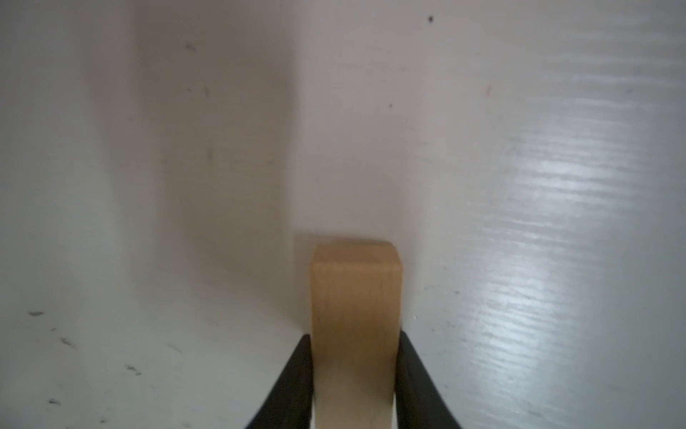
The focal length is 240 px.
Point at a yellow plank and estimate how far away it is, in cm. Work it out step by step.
Location: (341, 362)
Endpoints: (312, 336), (398, 336)
Size in the image = 398 - 312 = 86 px
Real size ≈ 2.8 cm
Depth = focal length · real size / size in the image = 240 · 2.8 / 86 = 7.8 cm
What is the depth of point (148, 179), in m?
0.101
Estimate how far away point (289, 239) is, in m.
0.095
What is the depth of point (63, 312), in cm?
13.4
